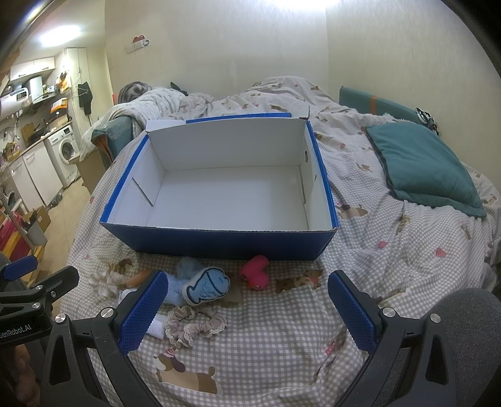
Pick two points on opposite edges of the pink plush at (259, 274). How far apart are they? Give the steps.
Actual size ≈ 4.4 cm
Opposite edges: (249, 260), (267, 286)
Apparent size = √((267 − 249)² + (286 − 260)²) = 32 px
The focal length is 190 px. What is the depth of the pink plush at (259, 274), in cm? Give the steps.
Depth = focal length × actual size / apparent size = 190 × 4.4 / 32 = 26.1 cm
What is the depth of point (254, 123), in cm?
33.2
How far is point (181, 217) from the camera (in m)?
0.365
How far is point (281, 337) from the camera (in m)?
0.187
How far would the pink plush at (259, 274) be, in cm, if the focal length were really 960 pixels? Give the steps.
Depth = focal length × actual size / apparent size = 960 × 4.4 / 32 = 132.0 cm
